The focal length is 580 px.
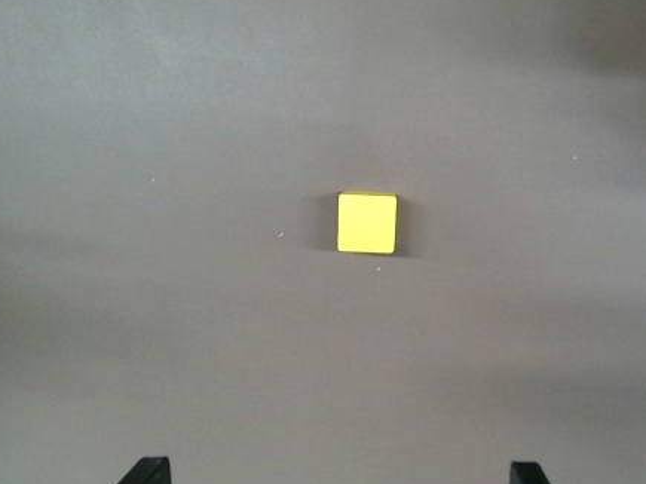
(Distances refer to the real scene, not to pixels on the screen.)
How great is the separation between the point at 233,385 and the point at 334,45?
34.7cm

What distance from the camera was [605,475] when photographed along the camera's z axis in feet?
1.836

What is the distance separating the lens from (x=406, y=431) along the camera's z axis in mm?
580

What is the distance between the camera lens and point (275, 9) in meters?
0.533

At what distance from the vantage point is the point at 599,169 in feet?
1.693

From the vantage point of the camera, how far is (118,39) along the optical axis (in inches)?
21.89

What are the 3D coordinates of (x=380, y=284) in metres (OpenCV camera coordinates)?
(0.057, 0.042, 0.560)

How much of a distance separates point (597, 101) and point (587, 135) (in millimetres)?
32

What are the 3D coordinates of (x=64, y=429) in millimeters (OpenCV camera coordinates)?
(-271, 199, 627)

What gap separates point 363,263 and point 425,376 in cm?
13.1

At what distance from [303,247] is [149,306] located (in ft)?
0.553

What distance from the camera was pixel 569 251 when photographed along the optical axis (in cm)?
53.1

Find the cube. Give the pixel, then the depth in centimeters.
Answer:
(367, 223), 50.3 centimeters

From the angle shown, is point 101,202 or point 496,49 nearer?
point 496,49

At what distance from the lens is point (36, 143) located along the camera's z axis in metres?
0.582

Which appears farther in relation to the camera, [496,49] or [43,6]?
[43,6]

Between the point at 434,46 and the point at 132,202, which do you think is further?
the point at 132,202

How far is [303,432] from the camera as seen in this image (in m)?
0.594
